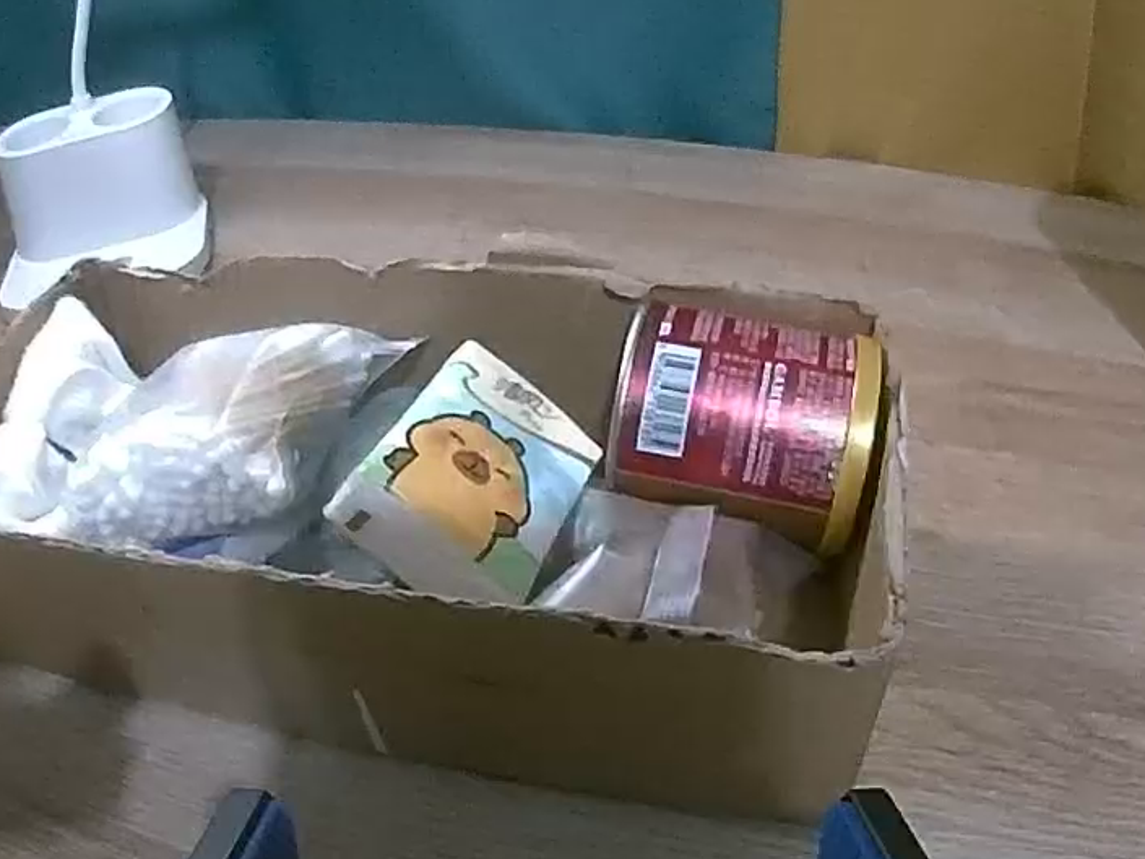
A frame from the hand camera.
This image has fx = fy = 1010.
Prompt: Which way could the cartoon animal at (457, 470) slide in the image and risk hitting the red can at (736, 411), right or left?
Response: right

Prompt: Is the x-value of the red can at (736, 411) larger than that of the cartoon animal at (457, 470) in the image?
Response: yes

